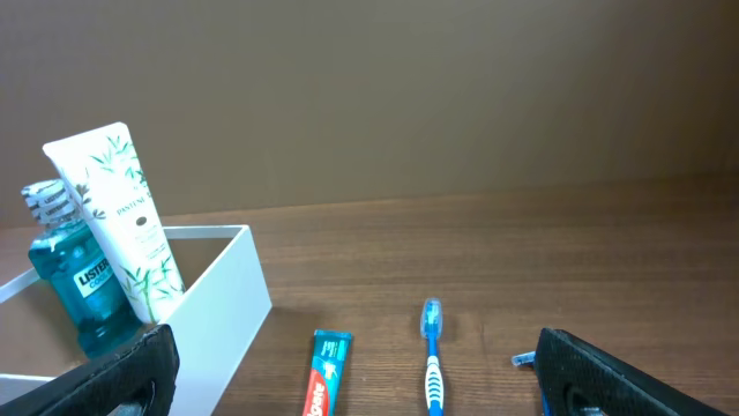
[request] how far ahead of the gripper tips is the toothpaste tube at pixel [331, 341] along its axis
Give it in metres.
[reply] 0.183 metres along the approach axis.
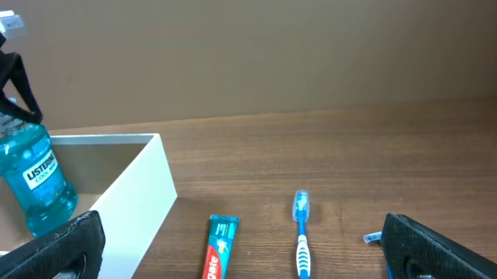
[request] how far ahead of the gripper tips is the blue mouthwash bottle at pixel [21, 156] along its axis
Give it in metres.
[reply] 0.198 metres along the approach axis.
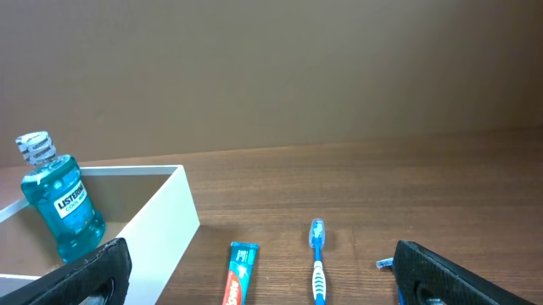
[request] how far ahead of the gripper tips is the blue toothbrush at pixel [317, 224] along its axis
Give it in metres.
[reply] 0.204 metres along the approach axis.
